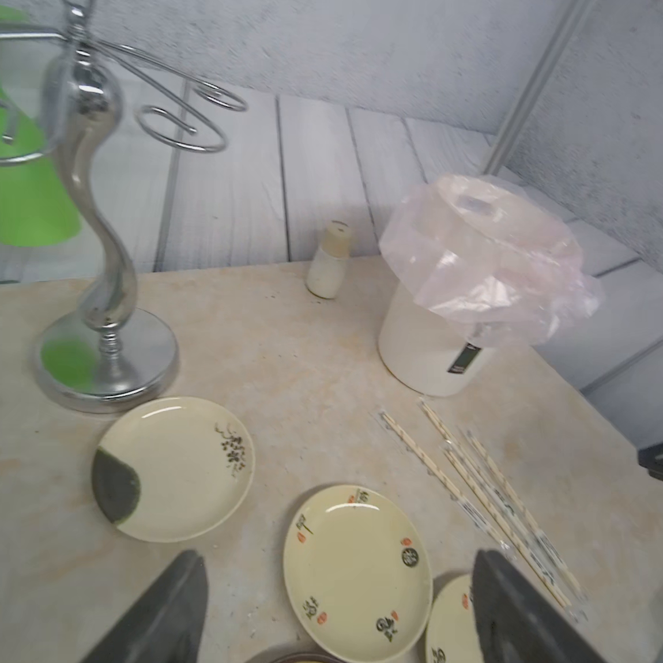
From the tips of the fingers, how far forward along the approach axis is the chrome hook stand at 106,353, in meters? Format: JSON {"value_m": 0.323}
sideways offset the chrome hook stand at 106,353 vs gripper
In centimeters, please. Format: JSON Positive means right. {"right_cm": -25.2}
